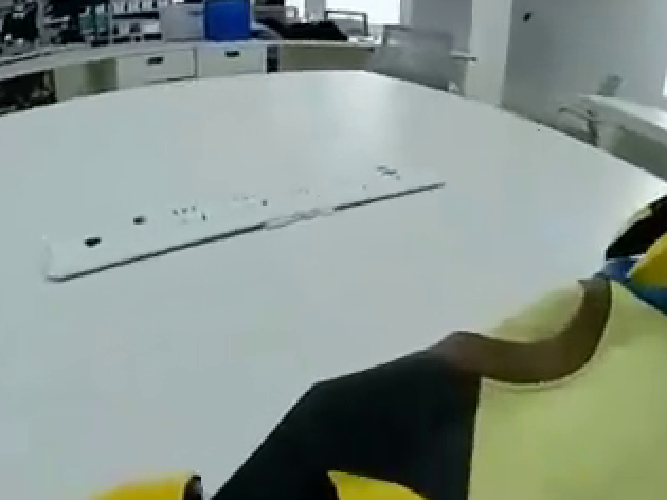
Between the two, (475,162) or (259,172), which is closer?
(259,172)

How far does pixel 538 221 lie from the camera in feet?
1.052

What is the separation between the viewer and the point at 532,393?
0.505 feet

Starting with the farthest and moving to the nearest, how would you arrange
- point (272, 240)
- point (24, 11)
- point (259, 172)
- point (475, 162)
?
1. point (24, 11)
2. point (475, 162)
3. point (259, 172)
4. point (272, 240)

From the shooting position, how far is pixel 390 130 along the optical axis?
50.5 centimetres

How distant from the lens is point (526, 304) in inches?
8.64

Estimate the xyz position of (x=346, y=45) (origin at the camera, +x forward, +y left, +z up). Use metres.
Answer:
(2.604, -0.119, 1.276)

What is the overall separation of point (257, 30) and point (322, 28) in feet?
1.503

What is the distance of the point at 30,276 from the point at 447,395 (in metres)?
0.208

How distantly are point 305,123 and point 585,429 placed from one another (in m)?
0.428

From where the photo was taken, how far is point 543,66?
14.317 feet

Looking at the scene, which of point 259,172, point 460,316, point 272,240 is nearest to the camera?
point 460,316

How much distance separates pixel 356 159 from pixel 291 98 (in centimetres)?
29.4

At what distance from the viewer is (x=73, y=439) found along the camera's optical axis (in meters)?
0.119

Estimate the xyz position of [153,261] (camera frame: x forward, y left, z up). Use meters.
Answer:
(0.221, 0.094, -0.005)

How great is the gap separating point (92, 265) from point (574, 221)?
0.351 m

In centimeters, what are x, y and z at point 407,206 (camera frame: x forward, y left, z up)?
(31.4, -5.3, 3.1)

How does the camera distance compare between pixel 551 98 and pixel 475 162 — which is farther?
pixel 551 98

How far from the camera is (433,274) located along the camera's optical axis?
235mm

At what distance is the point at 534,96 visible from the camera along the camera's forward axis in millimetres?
4547

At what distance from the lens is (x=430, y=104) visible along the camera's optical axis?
69.6cm

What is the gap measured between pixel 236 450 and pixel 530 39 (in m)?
5.434
